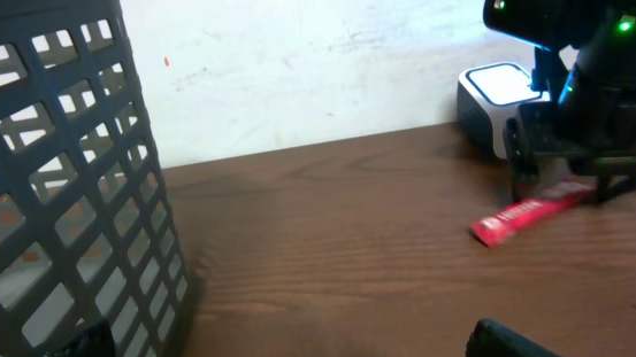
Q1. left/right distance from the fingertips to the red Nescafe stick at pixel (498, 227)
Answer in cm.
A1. About 19 centimeters right, I think.

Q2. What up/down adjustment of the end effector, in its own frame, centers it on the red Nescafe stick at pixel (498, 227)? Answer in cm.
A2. The gripper should go 9 centimeters down.

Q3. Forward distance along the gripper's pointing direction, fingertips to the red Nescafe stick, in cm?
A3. Looks like 22 centimeters.

